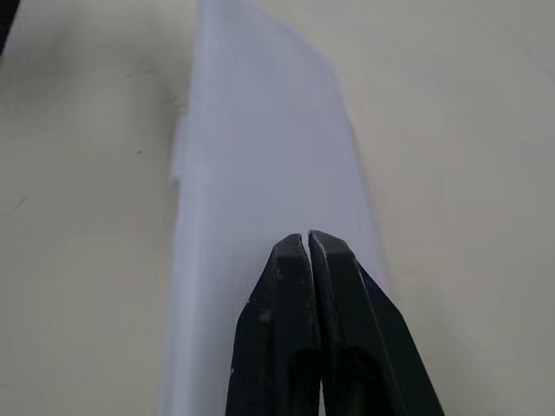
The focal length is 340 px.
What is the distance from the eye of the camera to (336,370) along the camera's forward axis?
0.060 meters

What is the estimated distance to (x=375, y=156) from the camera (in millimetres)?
213

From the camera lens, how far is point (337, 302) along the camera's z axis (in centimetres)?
6.4

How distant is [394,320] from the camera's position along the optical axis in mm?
64

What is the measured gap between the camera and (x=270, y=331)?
0.061 meters

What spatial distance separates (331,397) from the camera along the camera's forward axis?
0.063 metres

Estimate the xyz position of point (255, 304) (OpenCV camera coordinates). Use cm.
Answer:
(-0.3, 1.9, 6.7)

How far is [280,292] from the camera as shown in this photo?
6.7cm

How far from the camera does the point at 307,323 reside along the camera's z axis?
6.1cm

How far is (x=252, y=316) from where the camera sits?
6.4cm
